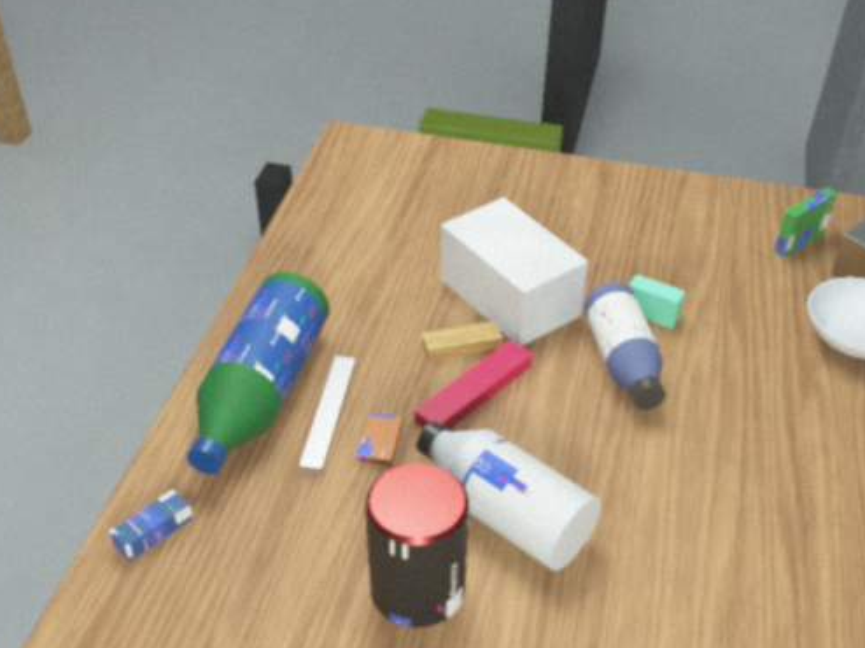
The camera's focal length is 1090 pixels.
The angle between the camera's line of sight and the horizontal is 41°.
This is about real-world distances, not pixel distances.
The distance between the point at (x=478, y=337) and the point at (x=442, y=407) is 4.0 inches.
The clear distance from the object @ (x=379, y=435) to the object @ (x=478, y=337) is 3.3 inches.
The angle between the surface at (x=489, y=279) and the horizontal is 90°.
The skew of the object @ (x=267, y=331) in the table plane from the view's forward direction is 15°.
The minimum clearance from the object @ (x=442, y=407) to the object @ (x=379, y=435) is 0.4 inches.
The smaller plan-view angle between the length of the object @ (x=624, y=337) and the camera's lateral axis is 81°.
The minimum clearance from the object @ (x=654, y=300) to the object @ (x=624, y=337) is 0.3 inches.
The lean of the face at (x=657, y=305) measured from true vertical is 1°.
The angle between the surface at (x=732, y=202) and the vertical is 90°.
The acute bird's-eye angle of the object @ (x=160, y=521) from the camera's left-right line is 45°.
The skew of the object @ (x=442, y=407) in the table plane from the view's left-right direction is 46°.
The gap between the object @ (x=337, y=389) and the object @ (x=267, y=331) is 0.9 inches.
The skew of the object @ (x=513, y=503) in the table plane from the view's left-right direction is 42°.
